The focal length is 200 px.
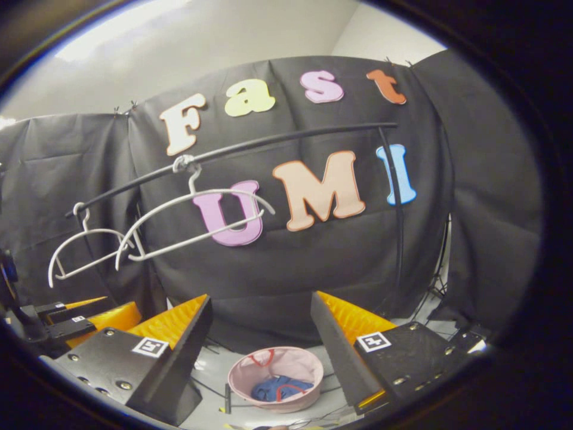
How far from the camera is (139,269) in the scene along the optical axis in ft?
2.27

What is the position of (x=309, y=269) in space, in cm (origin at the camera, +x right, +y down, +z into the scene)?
(10.7, 27.3, 81.8)

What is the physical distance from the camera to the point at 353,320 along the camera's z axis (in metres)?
0.10

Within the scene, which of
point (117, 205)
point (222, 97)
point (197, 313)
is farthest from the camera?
point (222, 97)

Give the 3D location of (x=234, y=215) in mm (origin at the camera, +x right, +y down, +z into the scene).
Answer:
(-222, 4, 797)

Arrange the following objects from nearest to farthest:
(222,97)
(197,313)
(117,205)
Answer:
(197,313)
(117,205)
(222,97)

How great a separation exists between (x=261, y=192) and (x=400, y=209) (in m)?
0.53

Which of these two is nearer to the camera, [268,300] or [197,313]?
[197,313]

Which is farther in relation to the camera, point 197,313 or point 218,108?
point 218,108

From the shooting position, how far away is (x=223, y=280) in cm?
82.5

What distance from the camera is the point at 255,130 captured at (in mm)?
758

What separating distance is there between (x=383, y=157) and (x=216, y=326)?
1.31 metres

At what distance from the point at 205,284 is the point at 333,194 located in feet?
2.51

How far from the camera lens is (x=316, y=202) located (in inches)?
30.46

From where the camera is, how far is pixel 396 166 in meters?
0.76

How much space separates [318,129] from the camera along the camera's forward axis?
0.39 meters

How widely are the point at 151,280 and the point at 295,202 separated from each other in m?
0.87

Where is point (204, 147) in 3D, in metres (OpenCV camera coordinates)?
(-0.363, -0.356, 0.764)

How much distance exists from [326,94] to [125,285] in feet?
4.65

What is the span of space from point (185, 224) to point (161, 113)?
729 millimetres

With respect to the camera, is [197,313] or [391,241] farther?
[391,241]

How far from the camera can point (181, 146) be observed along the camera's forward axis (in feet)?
2.50

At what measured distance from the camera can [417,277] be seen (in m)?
0.87
